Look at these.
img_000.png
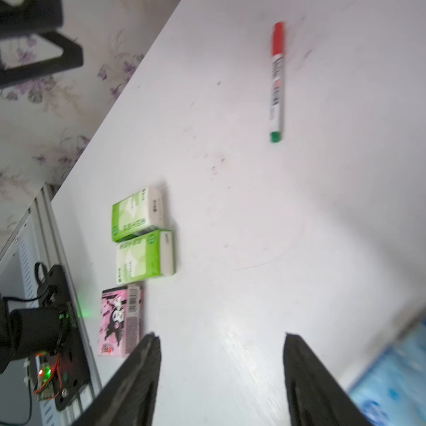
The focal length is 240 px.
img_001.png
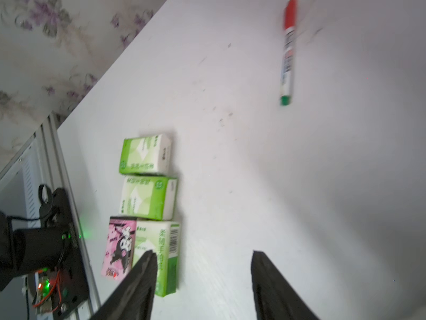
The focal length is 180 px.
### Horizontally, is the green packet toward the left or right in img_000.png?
left

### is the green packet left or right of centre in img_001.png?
left

